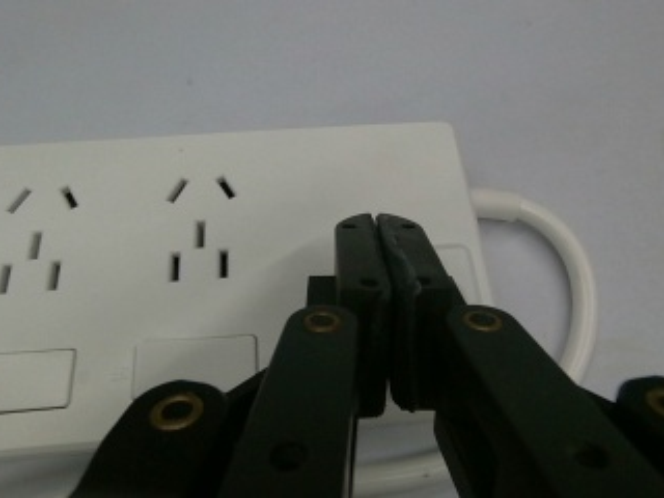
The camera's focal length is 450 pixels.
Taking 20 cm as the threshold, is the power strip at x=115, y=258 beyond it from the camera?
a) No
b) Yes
a
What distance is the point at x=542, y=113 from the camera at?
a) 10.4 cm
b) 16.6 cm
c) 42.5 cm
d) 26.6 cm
b
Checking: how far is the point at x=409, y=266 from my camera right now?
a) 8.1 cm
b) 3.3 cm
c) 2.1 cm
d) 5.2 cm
a
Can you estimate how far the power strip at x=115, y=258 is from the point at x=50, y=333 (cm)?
2.3 cm
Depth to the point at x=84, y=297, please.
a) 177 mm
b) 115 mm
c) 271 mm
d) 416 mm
b
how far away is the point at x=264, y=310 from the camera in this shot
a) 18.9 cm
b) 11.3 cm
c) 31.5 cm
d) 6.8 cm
b
